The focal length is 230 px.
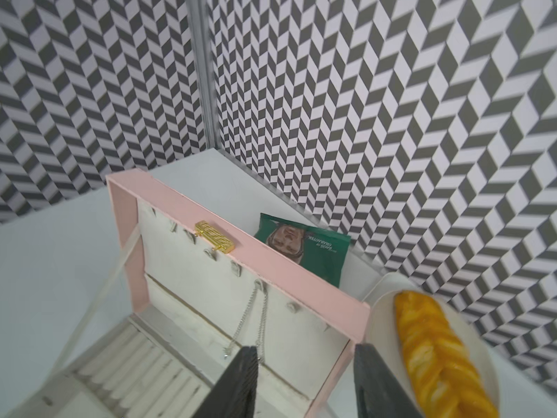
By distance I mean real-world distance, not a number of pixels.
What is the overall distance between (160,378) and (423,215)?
41.3 centimetres

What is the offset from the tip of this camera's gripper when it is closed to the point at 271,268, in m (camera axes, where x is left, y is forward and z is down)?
(0.010, 0.072, -0.014)

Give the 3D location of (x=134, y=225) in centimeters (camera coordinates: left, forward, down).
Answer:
(15.0, 25.2, 1.7)

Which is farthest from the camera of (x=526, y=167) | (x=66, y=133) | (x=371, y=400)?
(x=66, y=133)

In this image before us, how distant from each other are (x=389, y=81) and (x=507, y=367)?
0.464m

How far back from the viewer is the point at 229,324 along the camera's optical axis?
0.814ft

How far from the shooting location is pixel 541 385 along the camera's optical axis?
0.336m

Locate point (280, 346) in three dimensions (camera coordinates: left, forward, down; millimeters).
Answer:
(-2, 214, 120)

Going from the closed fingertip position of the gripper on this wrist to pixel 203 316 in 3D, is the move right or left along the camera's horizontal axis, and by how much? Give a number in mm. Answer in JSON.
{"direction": "left", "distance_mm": 92}

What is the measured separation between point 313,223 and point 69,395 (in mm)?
442

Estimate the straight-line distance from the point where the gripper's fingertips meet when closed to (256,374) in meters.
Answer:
0.019

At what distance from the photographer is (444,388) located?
0.904 ft

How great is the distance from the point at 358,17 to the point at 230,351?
426mm

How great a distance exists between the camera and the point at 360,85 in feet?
1.132

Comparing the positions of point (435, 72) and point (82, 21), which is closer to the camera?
point (435, 72)

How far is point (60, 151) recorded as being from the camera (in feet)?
1.589

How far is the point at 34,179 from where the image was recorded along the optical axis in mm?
474

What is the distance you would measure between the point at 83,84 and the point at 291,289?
0.554 metres

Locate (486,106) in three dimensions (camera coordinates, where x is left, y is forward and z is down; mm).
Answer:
(-238, 259, -110)

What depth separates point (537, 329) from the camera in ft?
1.019

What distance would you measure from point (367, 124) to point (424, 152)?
0.092 metres

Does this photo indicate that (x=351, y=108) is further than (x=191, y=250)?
Yes

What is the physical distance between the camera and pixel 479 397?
277mm

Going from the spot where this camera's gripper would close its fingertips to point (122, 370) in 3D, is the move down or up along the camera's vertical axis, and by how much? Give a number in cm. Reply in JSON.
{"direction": "down", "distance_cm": 11.9}

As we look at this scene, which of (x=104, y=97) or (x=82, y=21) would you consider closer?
(x=82, y=21)

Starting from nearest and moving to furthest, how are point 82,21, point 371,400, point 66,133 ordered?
point 371,400 < point 82,21 < point 66,133

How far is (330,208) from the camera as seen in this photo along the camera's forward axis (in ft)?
1.603
